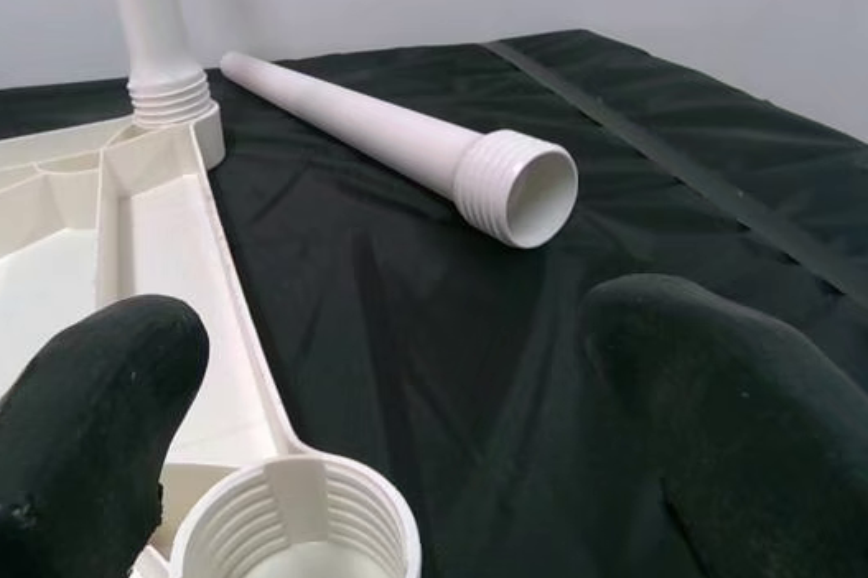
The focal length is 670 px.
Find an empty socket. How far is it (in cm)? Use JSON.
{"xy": [290, 550], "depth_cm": 18.6}
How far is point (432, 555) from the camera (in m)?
0.188
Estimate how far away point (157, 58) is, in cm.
41.0
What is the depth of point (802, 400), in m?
0.064
